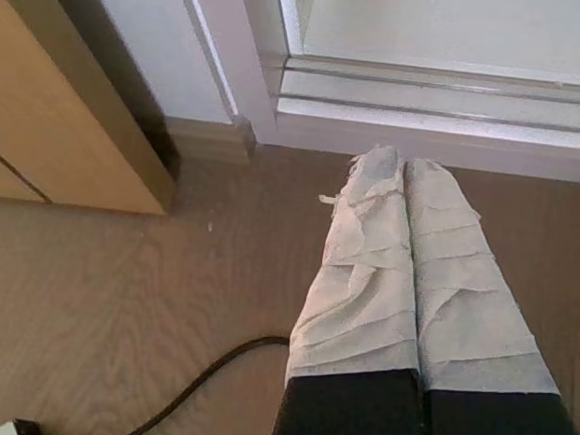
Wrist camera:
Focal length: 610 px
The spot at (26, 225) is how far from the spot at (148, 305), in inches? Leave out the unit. 8.2
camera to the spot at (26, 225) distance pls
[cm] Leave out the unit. 82.6
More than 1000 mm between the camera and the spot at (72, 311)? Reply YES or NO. NO
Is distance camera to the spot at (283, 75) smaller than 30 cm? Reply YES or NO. NO
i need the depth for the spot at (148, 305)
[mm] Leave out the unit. 763
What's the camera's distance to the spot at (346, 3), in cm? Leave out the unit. 83.2
